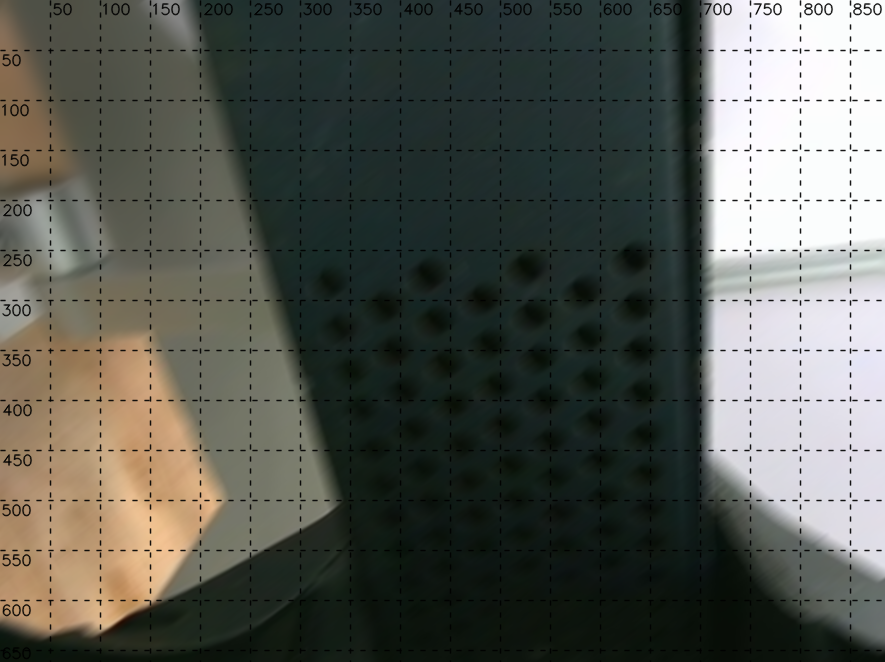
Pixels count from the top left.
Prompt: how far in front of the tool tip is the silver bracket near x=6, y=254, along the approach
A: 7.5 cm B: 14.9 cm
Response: B

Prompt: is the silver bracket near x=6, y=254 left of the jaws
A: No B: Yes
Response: B

